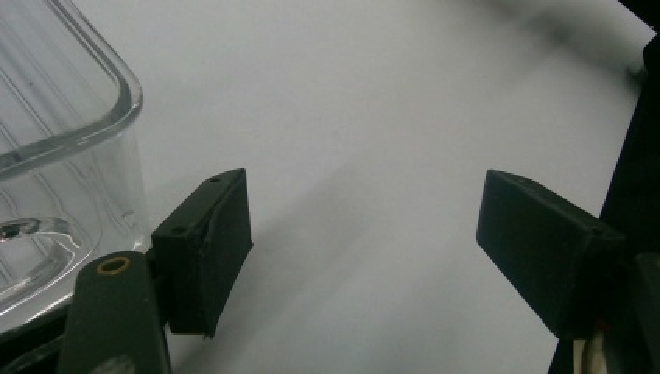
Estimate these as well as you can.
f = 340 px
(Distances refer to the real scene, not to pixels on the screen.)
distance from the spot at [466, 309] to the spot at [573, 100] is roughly 22.5 cm
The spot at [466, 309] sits 15.0 cm from the camera.
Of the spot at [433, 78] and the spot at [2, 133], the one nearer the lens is the spot at [2, 133].
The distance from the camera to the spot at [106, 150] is 12.7 cm.
